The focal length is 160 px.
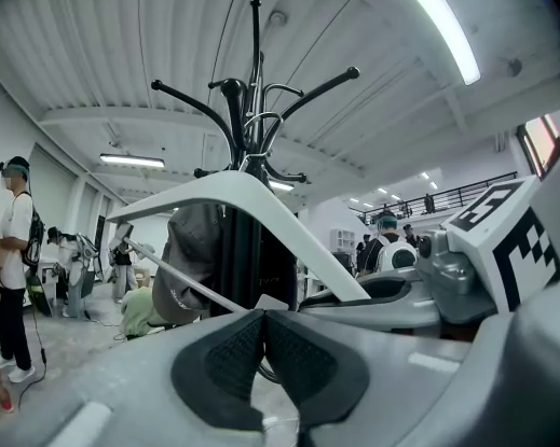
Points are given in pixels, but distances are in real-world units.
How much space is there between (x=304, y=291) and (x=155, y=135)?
444.1 centimetres

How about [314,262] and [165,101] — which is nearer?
[314,262]

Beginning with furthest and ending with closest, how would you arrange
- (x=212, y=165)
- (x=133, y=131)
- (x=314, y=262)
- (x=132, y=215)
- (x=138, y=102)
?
(x=212, y=165)
(x=133, y=131)
(x=138, y=102)
(x=132, y=215)
(x=314, y=262)

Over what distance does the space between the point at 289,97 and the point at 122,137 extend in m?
2.737

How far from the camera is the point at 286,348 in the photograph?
78 millimetres

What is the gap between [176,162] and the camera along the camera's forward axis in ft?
9.393

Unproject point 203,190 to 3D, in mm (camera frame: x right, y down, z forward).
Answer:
(-78, -35, 156)

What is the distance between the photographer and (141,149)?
2.269 metres

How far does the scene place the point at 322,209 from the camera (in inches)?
168.92

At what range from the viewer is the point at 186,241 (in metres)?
0.240

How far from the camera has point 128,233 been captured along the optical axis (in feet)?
0.615

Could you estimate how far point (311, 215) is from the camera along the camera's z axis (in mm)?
4150

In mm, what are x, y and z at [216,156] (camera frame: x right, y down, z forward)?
(-1186, -1289, 2842)

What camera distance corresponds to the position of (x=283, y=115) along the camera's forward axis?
10.43 inches

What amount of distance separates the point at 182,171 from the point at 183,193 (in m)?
3.937

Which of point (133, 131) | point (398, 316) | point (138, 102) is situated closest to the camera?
point (398, 316)

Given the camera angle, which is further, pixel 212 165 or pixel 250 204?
pixel 212 165

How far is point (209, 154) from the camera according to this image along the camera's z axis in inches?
108.09

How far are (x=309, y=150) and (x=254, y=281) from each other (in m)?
2.705

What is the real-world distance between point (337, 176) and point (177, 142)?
3162 mm

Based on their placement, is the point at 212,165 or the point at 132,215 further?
the point at 212,165

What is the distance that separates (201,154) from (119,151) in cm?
170.1

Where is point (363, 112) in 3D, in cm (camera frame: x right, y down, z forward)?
(110.1, -144.4, 181.3)
